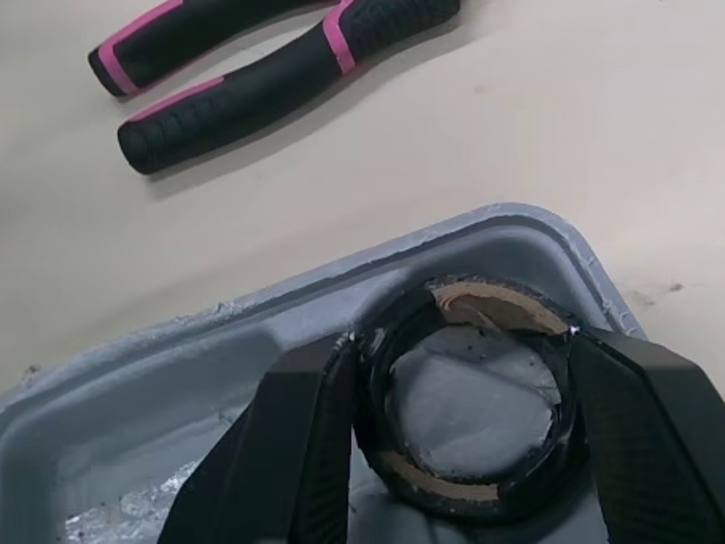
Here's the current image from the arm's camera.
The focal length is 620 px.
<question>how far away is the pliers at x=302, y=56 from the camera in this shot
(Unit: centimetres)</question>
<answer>16.5 centimetres</answer>
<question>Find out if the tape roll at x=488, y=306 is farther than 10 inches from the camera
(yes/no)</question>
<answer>no</answer>
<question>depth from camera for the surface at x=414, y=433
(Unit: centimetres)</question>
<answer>10.9 centimetres</answer>
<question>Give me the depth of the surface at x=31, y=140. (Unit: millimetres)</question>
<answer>197 millimetres</answer>
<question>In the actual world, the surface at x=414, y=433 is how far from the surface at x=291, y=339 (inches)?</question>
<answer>1.2 inches</answer>
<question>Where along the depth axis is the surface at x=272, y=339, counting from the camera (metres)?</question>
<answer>0.122 metres</answer>
